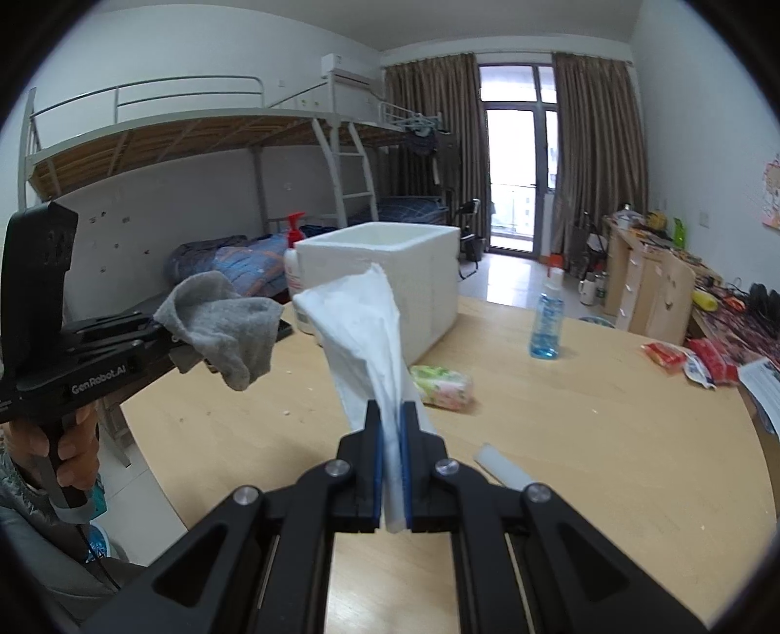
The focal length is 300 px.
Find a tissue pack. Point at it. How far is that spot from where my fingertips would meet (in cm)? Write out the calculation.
Where the fingertips would meet: at (392, 414), depth ≈ 12.9 cm
Tissue pack: at (441, 385), depth ≈ 30.8 cm
Ahead = object depth - fingertip depth = 30.8 - 12.9 = 17.9 cm
Right of the fingertips ≈ 5.3 cm
Down from the fingertips ≈ 1.9 cm
Distance = sqrt(ahead^2 + right^2 + down^2) = sqrt(17.9^2 + 5.3^2 + 1.9^2) = 18.8 cm
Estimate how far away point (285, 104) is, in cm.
210.4
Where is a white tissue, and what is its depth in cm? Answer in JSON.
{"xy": [370, 332], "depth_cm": 12.8}
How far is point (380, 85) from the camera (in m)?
3.050
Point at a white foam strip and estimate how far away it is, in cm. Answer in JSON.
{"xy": [502, 470], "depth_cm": 23.1}
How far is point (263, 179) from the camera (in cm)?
231.7
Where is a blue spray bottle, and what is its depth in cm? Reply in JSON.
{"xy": [545, 321], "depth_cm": 36.4}
